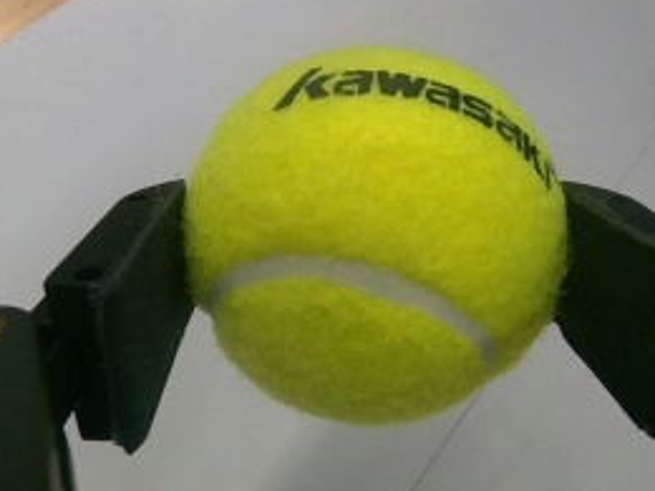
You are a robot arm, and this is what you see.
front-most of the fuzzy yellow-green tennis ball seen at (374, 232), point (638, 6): fuzzy yellow-green tennis ball seen at (374, 232)
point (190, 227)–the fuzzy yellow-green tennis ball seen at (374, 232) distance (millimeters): 38
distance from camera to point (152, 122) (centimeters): 27.1
